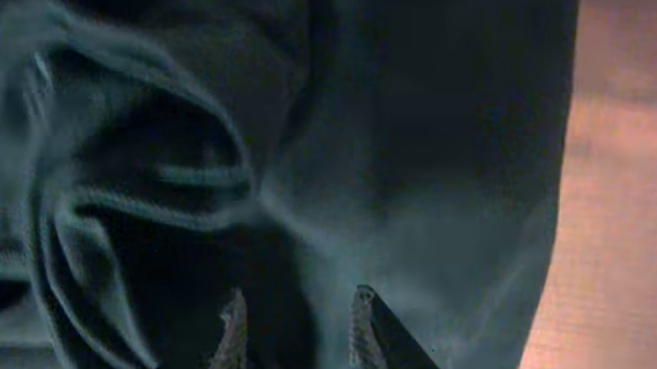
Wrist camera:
> From this vantage point, how far off is pixel column 39, row 70 (cm)? No need to be exact. Return JSON.
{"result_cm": 11}
> How far do you reckon pixel column 633, row 76 is from pixel column 630, row 158 (cm)? No need to be exact. Return JSON.
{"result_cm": 3}
> How far is pixel column 633, row 76 from me, looking through this camera (cm)? No need to be exact. Return JSON.
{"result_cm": 14}
> how much deeper in the frame is pixel column 519, row 329 than pixel column 59, row 58
Measure in cm. No need to be exact. Return JSON.
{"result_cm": 5}
> For this image, determine the depth of pixel column 630, row 158. Measure in cm. No need to be exact. Return JSON.
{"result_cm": 15}
